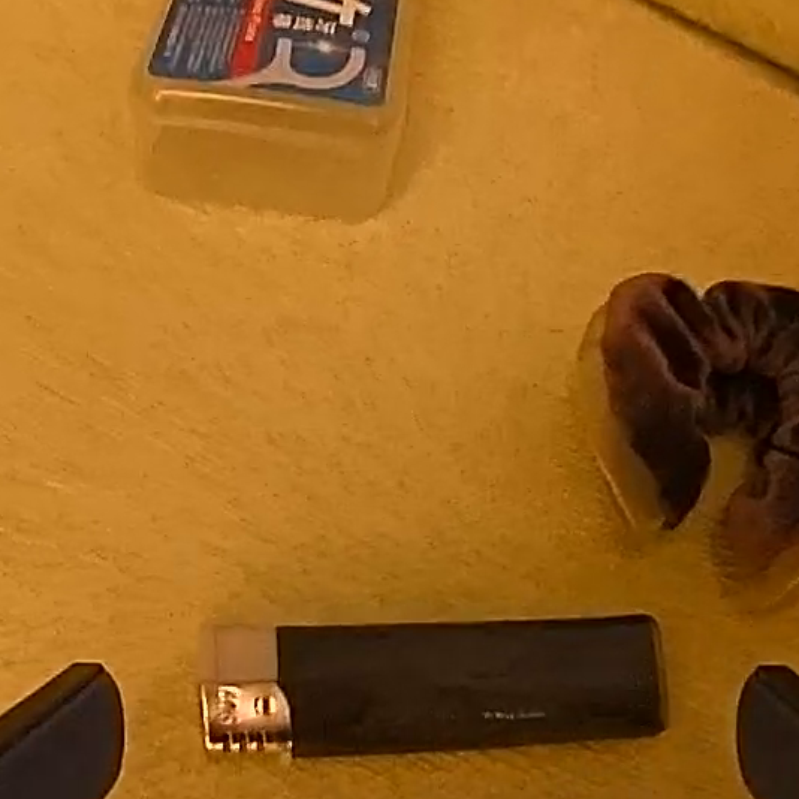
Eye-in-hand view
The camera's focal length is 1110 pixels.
The side of the image the dark scrunchie must move toward to reach the black lighter is the left.
Sliding the black lighter over to the dark scrunchie would move it in the image in this vertical direction: up.
